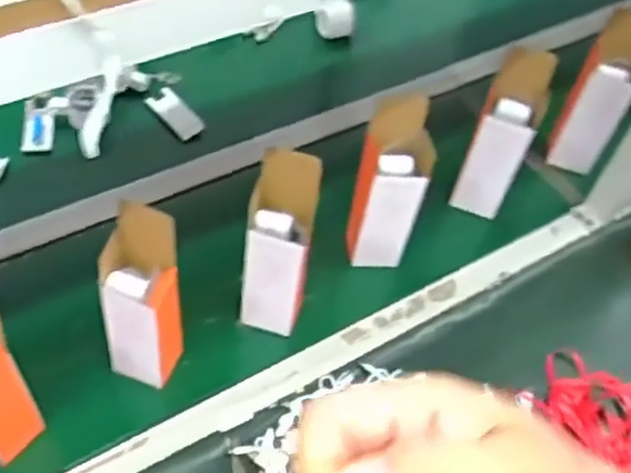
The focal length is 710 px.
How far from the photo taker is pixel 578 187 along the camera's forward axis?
111.3 cm

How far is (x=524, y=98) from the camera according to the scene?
3.047ft

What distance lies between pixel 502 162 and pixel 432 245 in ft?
0.620

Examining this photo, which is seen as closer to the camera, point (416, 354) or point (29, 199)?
point (416, 354)

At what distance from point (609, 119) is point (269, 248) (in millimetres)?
574

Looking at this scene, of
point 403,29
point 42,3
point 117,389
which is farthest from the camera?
point 403,29

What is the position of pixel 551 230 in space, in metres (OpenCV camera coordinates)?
(0.337, -0.008, 1.032)

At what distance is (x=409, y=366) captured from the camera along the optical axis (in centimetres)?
85.9

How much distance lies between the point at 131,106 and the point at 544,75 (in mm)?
608

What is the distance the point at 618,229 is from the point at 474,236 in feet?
0.665

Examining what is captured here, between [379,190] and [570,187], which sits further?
[570,187]

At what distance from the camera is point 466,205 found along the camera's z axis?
99.9 centimetres

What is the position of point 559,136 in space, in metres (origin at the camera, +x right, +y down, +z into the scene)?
(0.368, -0.151, 1.088)

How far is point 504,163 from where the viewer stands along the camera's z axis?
3.099ft

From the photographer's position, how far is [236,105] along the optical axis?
1253mm

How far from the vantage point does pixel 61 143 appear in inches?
40.44

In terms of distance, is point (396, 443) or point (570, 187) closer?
point (396, 443)

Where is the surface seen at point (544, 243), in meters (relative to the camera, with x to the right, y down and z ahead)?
(0.323, 0.010, 1.021)

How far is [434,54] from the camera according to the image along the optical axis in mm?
2040

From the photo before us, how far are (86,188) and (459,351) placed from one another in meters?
0.602

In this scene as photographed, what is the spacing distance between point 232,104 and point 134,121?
0.209 metres

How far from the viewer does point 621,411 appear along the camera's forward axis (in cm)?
84.5

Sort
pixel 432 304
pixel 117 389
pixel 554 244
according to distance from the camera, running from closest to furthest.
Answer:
1. pixel 117 389
2. pixel 432 304
3. pixel 554 244
